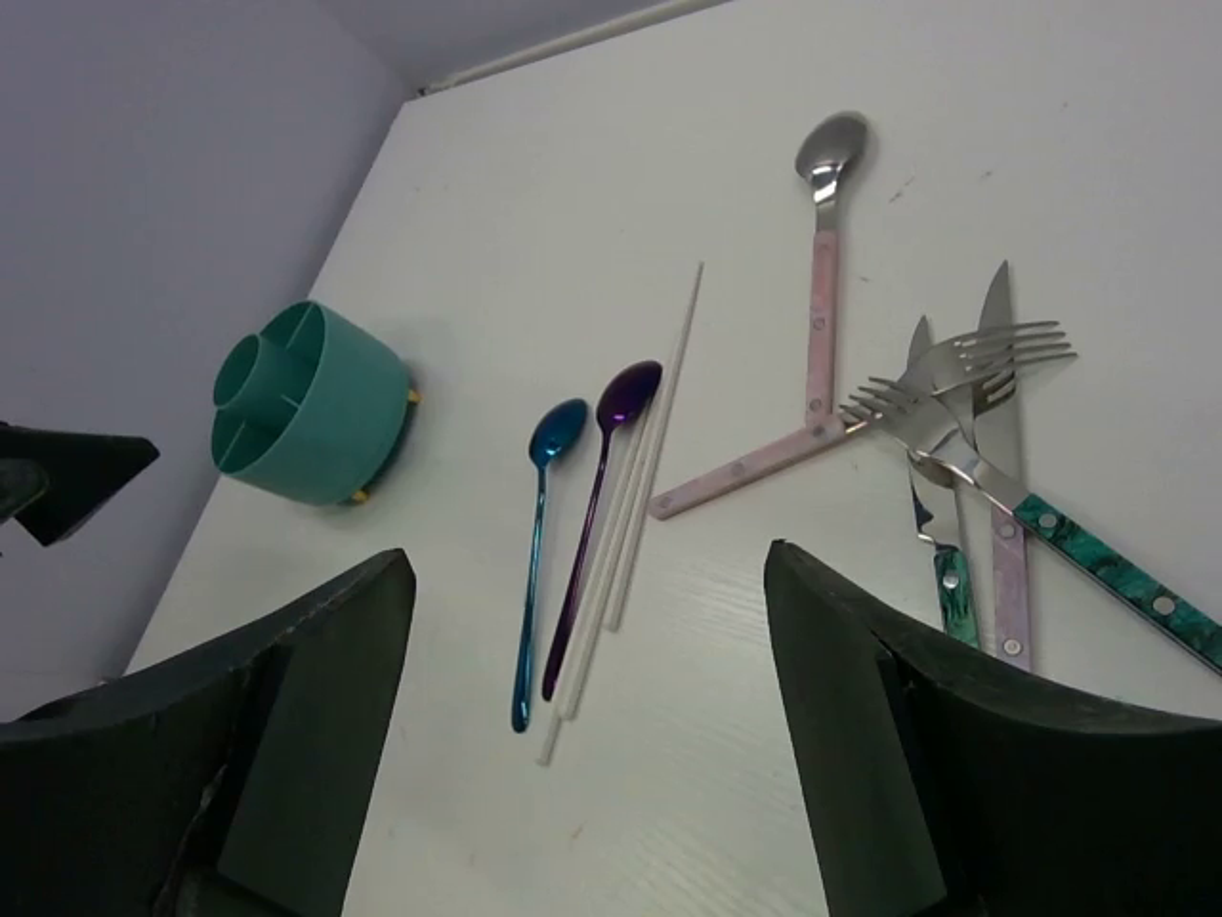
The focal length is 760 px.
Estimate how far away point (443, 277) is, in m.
0.658
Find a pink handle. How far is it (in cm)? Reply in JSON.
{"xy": [795, 447], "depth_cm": 37.0}
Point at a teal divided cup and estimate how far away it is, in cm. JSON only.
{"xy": [316, 400], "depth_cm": 51.8}
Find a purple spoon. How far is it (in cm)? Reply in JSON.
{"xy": [625, 396], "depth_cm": 44.7}
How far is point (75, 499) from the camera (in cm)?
38.4
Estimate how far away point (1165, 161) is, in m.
0.323
